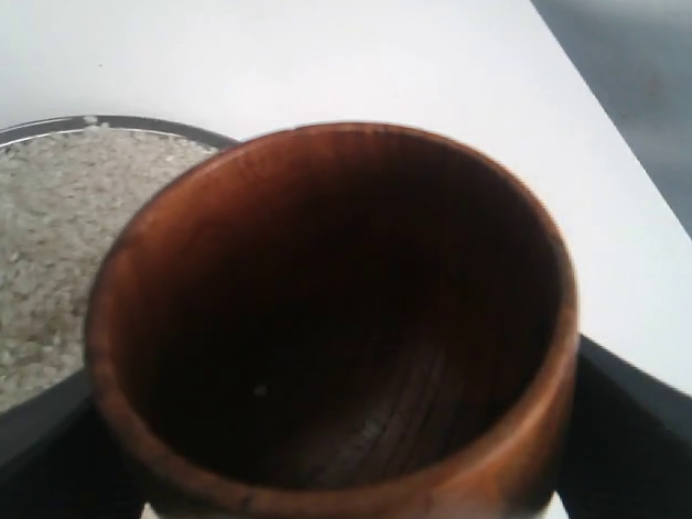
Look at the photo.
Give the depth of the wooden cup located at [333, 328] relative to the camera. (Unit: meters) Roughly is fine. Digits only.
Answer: 0.13
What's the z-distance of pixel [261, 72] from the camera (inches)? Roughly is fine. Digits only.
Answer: 13
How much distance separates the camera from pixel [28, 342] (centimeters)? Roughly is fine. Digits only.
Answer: 18
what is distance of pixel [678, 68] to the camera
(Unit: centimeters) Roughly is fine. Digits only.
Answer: 59
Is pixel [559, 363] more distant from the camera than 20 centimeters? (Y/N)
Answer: N.
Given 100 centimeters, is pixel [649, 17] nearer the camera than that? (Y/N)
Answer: Y.
